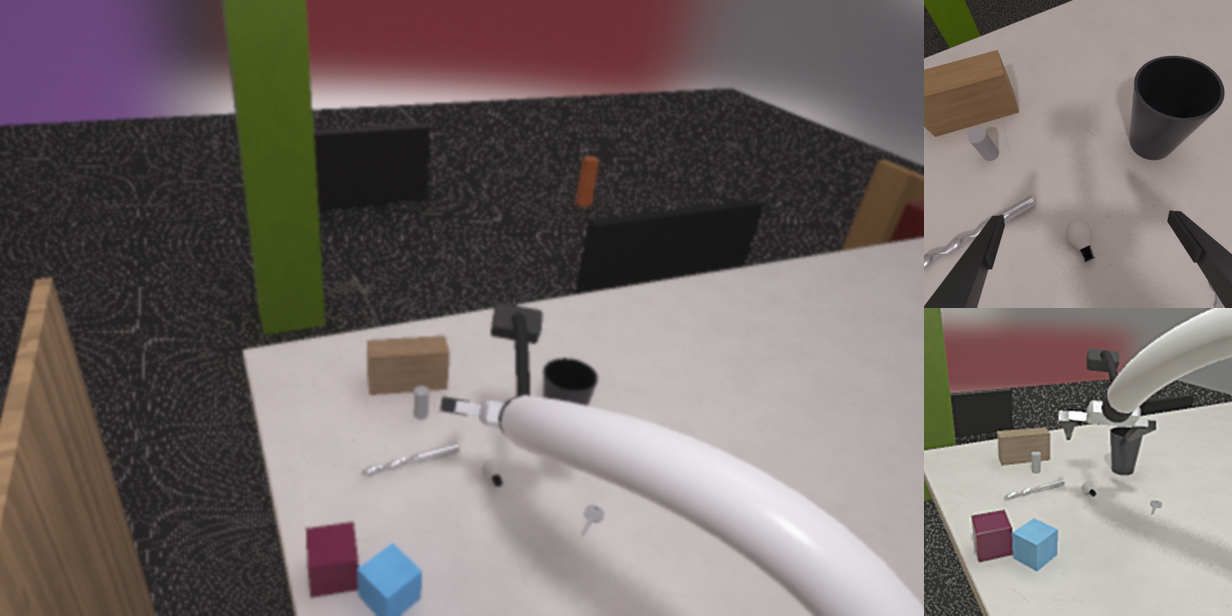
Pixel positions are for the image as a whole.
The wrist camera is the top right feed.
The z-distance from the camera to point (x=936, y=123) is 29 cm.
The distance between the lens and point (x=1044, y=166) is 29 cm.
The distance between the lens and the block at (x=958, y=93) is 27 cm.
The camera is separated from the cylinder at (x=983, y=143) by 26 cm.
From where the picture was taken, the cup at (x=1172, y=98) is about 27 cm away.
